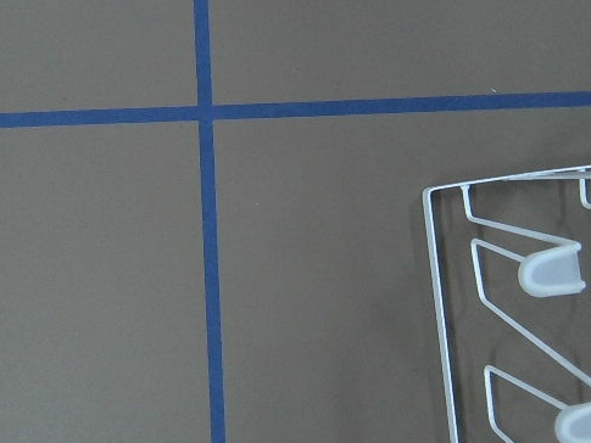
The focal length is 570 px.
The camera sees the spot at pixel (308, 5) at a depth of 38.6 centimetres.
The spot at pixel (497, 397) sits 40.8 centimetres from the camera.
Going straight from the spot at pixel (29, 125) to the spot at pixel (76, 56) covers 5.8 centimetres.
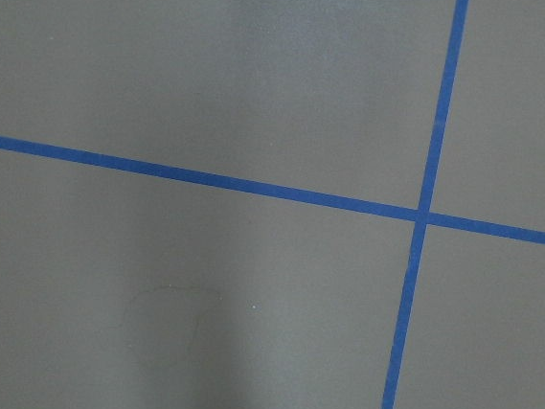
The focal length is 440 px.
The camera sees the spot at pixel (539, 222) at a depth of 37.1 centimetres.
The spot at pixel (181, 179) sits 36.7 centimetres from the camera.
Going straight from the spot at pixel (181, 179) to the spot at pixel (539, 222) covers 30.4 centimetres.
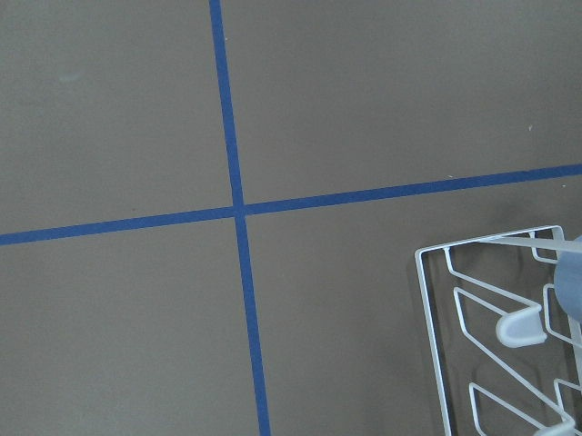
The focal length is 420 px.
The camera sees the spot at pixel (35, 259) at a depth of 39.1 centimetres.
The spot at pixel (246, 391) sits 38.7 centimetres from the camera.
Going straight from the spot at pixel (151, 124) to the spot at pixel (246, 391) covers 26.2 centimetres.
